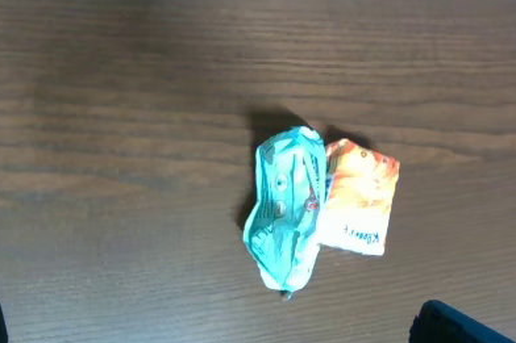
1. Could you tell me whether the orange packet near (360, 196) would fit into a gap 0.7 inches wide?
no
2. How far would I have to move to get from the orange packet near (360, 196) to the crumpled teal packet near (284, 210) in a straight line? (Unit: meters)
0.055 meters
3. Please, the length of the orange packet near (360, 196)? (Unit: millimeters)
72 millimeters
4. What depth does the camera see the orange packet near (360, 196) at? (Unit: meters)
0.298 meters
